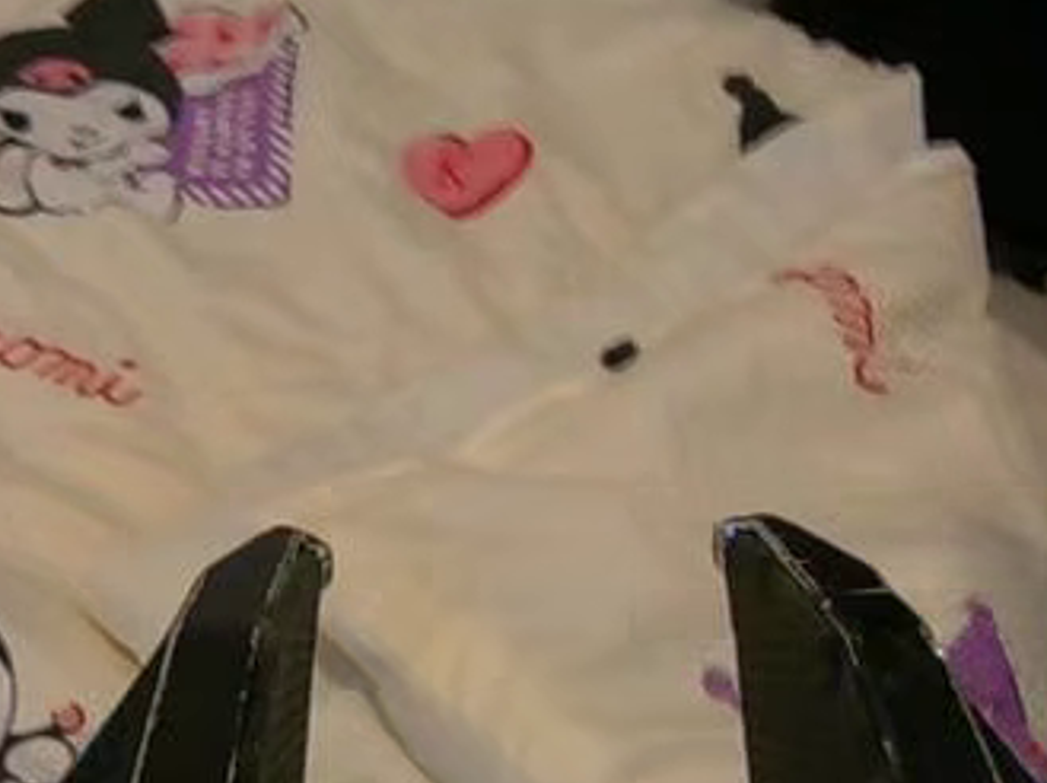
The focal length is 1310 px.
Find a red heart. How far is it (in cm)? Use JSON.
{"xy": [456, 173], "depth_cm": 72.2}
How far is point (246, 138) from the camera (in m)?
0.733
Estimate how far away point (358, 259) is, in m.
0.674
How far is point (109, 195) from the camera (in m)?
0.699
